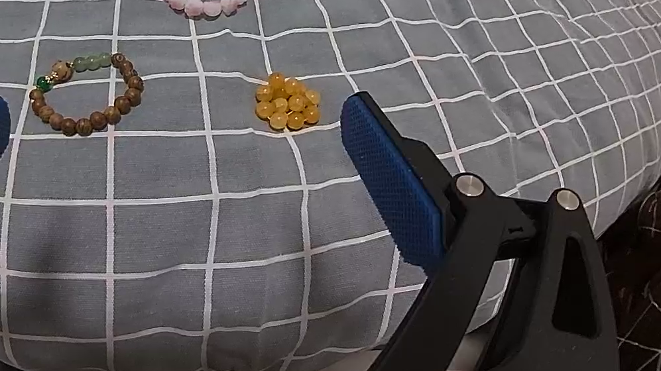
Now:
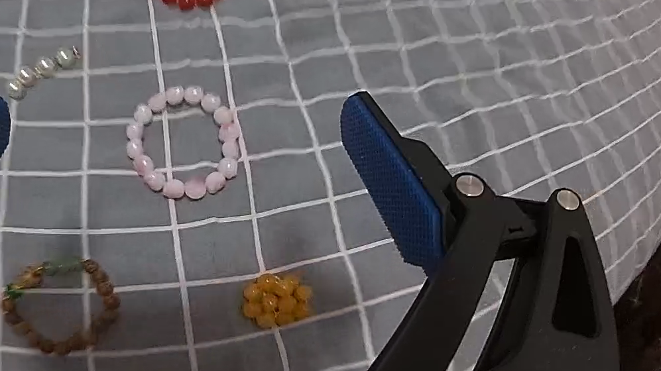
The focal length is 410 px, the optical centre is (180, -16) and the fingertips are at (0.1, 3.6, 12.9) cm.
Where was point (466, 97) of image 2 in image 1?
out of view
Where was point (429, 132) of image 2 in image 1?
out of view
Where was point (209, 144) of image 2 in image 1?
out of view
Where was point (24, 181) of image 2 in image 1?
[65, 5]
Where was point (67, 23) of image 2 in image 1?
out of view
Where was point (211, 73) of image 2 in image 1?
out of view
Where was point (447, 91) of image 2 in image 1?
out of view
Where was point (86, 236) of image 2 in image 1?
[116, 41]
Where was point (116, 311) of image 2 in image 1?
[139, 93]
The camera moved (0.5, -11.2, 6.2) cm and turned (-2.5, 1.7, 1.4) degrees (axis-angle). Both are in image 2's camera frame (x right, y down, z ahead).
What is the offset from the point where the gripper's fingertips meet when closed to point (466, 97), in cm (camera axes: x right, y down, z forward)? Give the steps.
Same point in image 1: out of view, so can't triangulate
Depth ≈ 25.2 cm
Right of the camera ≈ 22.2 cm
Down from the camera ≈ 8.8 cm
From the fingertips = (right, down, depth) - fingertips = (22.2, 8.8, 25.2) - (0.1, 3.6, 12.9) = (22.1, 5.2, 12.3) cm
Would the fingertips close on that exact spot? no
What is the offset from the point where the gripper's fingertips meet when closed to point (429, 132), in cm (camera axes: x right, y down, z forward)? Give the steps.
Same point in image 1: out of view, so can't triangulate
Depth ≈ 23.5 cm
Right of the camera ≈ 17.5 cm
Down from the camera ≈ 10.4 cm
From the fingertips = (right, down, depth) - fingertips = (17.5, 10.4, 23.5) - (0.1, 3.6, 12.9) = (17.4, 6.8, 10.6) cm
Would the fingertips close on that exact spot? no
